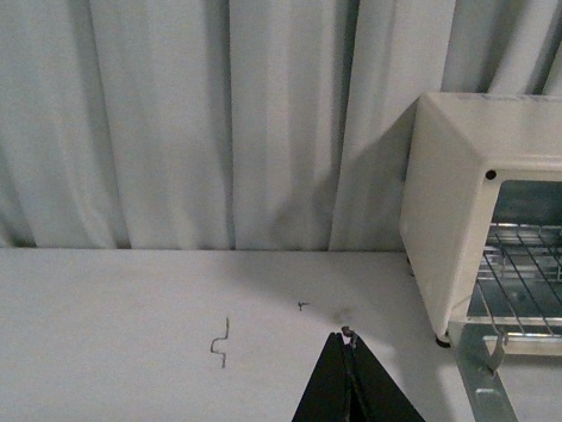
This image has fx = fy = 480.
point (432, 187) range from camera: 17.3 inches
point (393, 68) or point (126, 252) nearer camera: point (393, 68)
depth of point (448, 79): 19.5 inches
